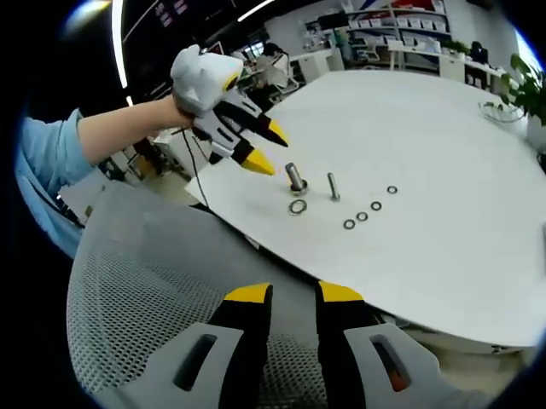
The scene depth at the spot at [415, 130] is 348 millimetres.
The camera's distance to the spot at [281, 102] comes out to 798 millimetres.
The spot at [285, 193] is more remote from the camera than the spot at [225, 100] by 154 millimetres.
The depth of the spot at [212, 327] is 58 millimetres.
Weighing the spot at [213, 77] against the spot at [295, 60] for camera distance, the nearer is the spot at [213, 77].
